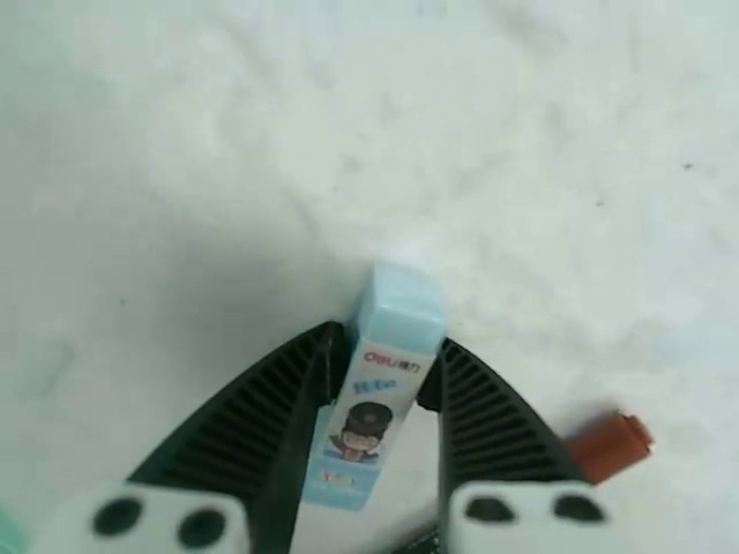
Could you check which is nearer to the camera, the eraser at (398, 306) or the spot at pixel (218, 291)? the eraser at (398, 306)
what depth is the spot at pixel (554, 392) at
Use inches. approximately 5.9 inches
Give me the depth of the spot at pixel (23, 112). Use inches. approximately 4.7 inches
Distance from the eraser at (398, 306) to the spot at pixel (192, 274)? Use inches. approximately 2.3 inches
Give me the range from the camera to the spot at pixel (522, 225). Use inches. approximately 5.0 inches
